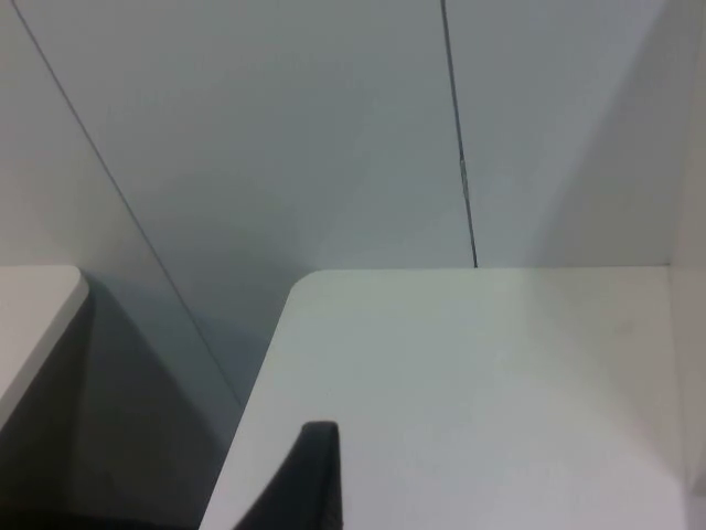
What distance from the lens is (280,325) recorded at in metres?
0.766

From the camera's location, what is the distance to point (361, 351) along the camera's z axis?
0.711 meters

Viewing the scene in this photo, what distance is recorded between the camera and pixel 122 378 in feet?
3.541

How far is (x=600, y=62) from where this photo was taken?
1.845 feet

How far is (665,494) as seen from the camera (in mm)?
535

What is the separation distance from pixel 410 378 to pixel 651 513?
240mm

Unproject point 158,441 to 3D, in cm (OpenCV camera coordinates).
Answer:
(-35.3, 29.0, 120.9)

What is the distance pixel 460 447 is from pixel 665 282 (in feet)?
0.923

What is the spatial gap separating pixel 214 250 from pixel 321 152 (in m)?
0.215

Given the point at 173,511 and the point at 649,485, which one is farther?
the point at 173,511

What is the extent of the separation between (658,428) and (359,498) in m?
0.261

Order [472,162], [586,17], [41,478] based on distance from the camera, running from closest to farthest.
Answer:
[586,17]
[472,162]
[41,478]

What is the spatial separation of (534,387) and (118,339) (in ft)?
2.084

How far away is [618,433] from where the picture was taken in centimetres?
58.2

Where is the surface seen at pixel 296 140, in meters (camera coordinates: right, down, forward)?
(-0.061, -0.137, 0.679)

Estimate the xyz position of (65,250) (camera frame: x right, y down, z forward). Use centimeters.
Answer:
(-37.6, -3.5, 87.9)

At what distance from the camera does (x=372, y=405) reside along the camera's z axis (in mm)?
656

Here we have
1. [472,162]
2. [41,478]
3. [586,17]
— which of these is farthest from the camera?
[41,478]

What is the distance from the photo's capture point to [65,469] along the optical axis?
1263 millimetres

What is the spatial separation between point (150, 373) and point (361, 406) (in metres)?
0.513

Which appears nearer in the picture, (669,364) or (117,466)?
(669,364)

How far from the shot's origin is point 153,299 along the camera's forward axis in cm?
91.7
